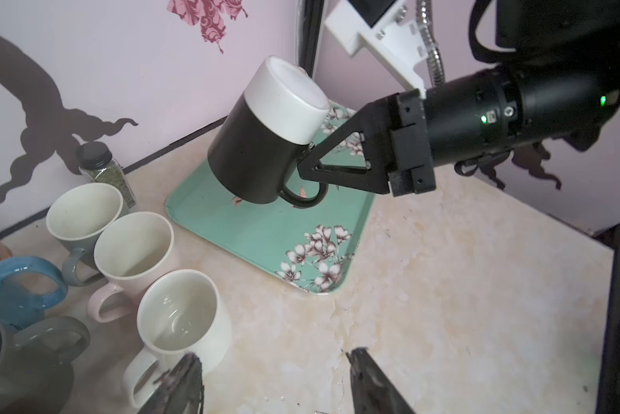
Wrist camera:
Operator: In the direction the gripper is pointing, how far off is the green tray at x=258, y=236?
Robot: approx. 305 mm
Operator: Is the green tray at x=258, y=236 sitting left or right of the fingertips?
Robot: left
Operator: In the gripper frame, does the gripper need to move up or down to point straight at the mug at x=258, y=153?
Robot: up
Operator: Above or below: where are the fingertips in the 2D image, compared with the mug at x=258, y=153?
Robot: below
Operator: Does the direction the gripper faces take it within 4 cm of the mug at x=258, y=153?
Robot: yes
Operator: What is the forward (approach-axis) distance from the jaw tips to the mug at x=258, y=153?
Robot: approx. 173 mm
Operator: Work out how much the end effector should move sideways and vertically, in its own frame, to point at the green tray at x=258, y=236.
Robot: left: 17 mm; down: 130 mm
